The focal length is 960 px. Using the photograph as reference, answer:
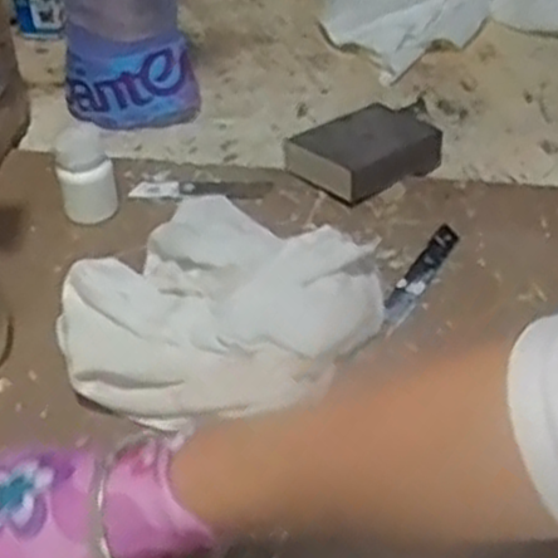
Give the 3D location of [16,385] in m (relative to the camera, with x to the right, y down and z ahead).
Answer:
(-0.157, 0.064, 0.589)

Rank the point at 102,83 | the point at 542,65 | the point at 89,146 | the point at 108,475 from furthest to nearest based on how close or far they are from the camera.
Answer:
the point at 542,65 > the point at 102,83 > the point at 89,146 > the point at 108,475

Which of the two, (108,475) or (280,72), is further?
(280,72)

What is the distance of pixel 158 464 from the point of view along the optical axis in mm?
382

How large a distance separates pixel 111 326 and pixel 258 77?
352 millimetres

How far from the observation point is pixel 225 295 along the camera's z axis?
0.590m

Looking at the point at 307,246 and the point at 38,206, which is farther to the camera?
the point at 38,206

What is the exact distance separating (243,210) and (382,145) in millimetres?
123

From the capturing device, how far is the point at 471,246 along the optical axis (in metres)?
0.661

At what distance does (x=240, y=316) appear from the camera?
0.584 m

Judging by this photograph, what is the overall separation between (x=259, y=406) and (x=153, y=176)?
241mm

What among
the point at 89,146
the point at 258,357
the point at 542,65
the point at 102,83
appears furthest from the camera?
the point at 542,65

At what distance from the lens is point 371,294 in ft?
1.992

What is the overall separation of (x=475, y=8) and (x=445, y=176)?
0.737ft

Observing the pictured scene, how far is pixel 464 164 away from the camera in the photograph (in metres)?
0.755

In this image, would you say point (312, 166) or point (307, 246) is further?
point (312, 166)

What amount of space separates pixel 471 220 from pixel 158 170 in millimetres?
236

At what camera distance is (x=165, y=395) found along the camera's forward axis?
0.554 metres

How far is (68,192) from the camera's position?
0.675 m

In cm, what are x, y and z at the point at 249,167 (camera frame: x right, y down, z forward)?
(-2.2, -8.4, 73.0)

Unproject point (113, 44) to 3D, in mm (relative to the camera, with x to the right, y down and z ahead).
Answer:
(-126, -179, 748)

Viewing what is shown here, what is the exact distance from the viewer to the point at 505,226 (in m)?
0.678

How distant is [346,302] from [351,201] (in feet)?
0.381
